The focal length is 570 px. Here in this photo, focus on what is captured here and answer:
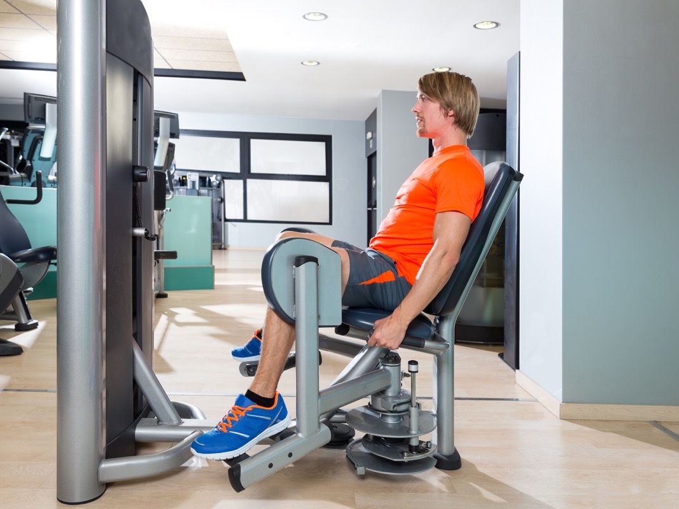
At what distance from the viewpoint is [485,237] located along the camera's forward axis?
148 centimetres

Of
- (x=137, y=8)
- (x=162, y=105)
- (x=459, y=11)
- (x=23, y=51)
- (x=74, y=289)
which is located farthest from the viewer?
(x=162, y=105)

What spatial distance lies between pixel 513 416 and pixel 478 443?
329 millimetres

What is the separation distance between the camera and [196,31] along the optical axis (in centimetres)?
533

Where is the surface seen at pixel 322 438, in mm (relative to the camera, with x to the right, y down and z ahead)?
(-40, 440, 1360)

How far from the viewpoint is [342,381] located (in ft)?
4.75

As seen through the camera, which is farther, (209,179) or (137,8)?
(209,179)

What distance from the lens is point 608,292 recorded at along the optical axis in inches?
80.8

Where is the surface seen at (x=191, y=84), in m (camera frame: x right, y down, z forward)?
(-1.95, -2.24, 7.44)

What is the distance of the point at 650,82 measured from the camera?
2.04 meters

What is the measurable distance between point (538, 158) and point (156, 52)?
5.00 m

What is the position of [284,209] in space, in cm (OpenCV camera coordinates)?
(-104, -84, 1066)

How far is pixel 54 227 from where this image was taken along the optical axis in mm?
4517

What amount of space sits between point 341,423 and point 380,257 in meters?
0.59

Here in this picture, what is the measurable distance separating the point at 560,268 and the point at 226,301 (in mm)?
3094

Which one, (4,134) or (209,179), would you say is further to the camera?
(209,179)

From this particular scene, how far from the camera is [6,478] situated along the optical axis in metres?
1.45

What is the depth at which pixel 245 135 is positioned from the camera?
10.3 m

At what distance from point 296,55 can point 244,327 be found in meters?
3.28

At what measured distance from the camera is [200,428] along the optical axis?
5.15 ft

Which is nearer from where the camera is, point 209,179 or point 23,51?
point 23,51

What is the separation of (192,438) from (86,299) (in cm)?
50

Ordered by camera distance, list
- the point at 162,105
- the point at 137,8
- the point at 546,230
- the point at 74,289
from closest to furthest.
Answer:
the point at 74,289, the point at 137,8, the point at 546,230, the point at 162,105
